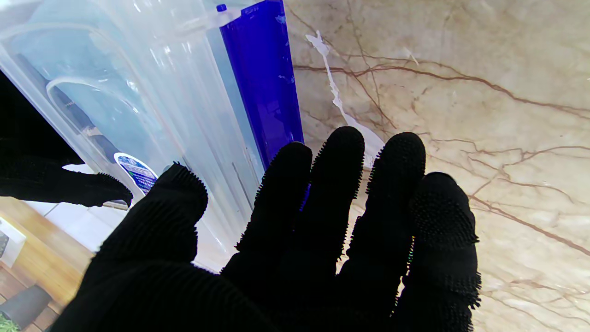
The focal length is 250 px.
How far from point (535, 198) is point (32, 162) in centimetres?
27.8

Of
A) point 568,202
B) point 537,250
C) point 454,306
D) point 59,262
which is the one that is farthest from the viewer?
point 59,262

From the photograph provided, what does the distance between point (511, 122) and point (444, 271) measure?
0.07 meters

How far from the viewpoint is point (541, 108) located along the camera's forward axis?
0.309 ft

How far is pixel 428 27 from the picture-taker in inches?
3.77

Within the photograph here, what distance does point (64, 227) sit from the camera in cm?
45.4

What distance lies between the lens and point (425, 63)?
4.09 inches

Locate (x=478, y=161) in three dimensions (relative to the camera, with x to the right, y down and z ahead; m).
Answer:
(0.091, -0.006, 0.119)

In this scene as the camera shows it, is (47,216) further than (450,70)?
Yes

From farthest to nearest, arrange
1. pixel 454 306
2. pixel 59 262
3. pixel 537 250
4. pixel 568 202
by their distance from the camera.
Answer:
1. pixel 59 262
2. pixel 537 250
3. pixel 568 202
4. pixel 454 306

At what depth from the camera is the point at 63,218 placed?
461 millimetres

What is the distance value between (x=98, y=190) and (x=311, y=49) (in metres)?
0.17

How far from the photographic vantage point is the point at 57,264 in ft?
1.38

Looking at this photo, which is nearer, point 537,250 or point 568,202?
point 568,202

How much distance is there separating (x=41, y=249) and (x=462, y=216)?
23.80 inches

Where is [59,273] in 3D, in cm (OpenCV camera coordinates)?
(-38.1, 16.4, 41.2)

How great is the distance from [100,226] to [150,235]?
49.7 centimetres

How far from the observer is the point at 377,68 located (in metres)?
0.12

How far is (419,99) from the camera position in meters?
0.12

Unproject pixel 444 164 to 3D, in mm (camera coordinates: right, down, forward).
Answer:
(80, -5, 129)

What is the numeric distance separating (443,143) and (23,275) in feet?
1.98

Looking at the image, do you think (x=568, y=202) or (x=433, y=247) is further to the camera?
(x=568, y=202)

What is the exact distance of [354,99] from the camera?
131mm
